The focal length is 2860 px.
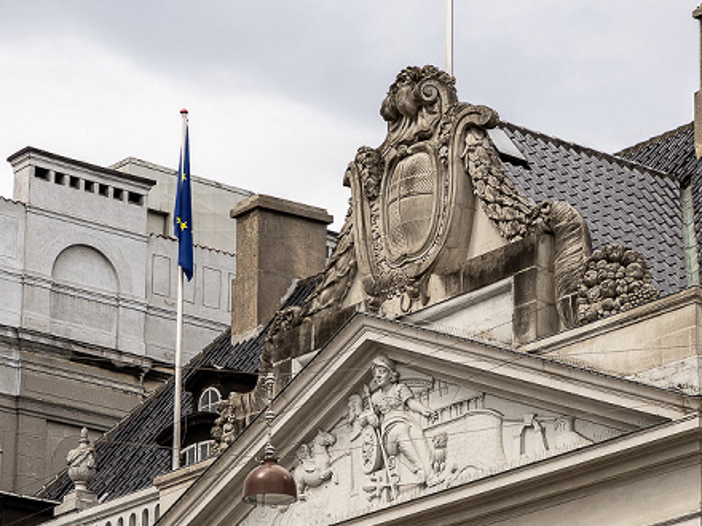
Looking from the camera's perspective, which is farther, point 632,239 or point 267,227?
point 267,227

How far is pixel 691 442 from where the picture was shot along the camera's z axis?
3307 centimetres

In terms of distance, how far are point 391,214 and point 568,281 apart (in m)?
3.72

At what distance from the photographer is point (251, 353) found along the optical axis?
49571mm

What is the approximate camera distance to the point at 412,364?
37.1 metres

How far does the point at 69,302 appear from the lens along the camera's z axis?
183ft

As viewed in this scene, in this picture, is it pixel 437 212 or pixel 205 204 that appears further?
pixel 205 204

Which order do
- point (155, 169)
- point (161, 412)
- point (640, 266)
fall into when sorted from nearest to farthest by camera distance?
point (640, 266) → point (161, 412) → point (155, 169)

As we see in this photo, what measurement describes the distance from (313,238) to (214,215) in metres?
11.6

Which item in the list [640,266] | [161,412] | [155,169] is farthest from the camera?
[155,169]

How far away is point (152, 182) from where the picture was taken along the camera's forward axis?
2288 inches

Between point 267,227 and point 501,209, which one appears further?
point 267,227

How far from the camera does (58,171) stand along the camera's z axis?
5642cm

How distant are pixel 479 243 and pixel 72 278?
19.8 m

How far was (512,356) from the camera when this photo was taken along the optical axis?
35163 millimetres

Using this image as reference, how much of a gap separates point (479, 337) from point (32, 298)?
65.7 ft

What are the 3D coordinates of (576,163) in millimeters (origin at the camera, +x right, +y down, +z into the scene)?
(3272, -1445, 41452)

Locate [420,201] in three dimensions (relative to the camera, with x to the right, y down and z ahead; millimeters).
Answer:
(932, -825, 38406)

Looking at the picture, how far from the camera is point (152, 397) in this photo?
51519 millimetres

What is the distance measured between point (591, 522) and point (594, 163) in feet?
28.3

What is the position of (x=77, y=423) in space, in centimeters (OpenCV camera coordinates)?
(-525, 308, 5491)

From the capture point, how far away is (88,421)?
5497cm

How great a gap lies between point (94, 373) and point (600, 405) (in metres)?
22.7
